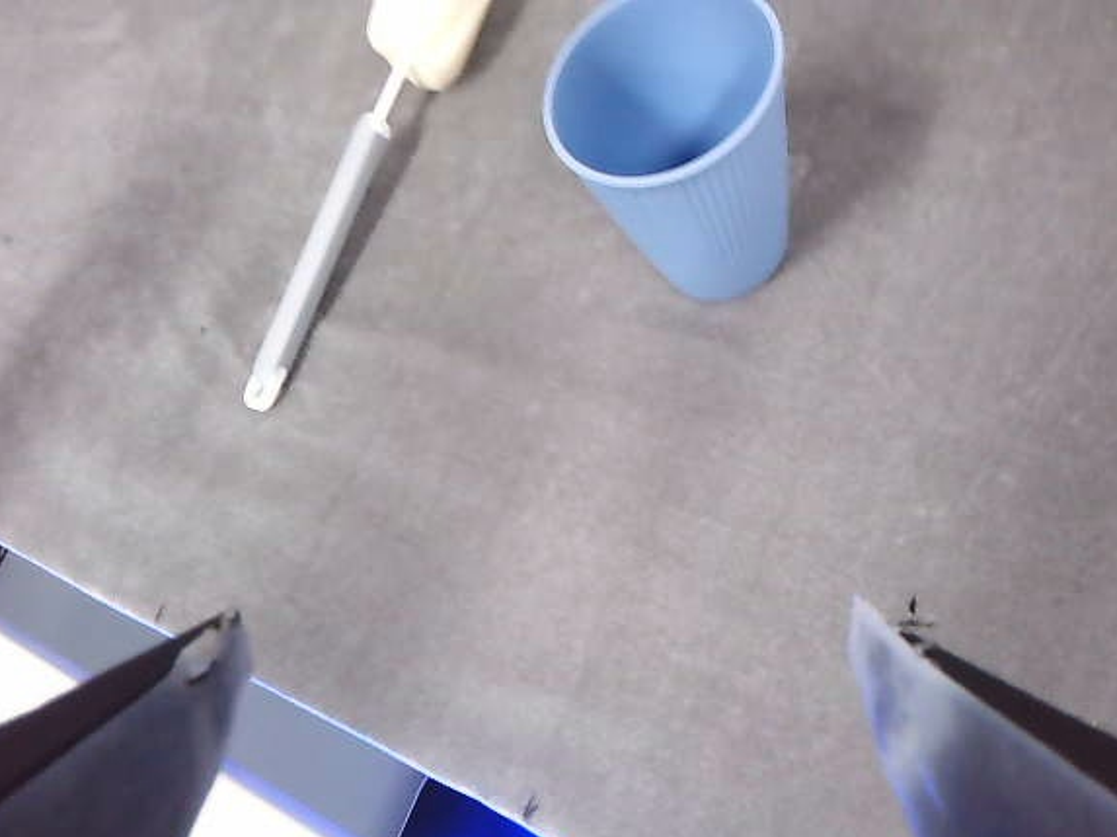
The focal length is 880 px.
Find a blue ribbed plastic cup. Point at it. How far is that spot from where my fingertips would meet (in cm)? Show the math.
Where the fingertips would meet: at (558, 635), depth ≈ 13.4 cm
Blue ribbed plastic cup: at (663, 96), depth ≈ 34.8 cm
Ahead = object depth - fingertip depth = 34.8 - 13.4 = 21.4 cm
Right of the fingertips ≈ 4.1 cm
Down from the fingertips ≈ -17.1 cm
Distance = √(ahead² + right² + down²) = √(21.4² + 4.1² + (-17.1)²) = 27.7 cm
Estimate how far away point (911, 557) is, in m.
0.324
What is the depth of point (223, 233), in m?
0.515
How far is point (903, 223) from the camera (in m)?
0.366
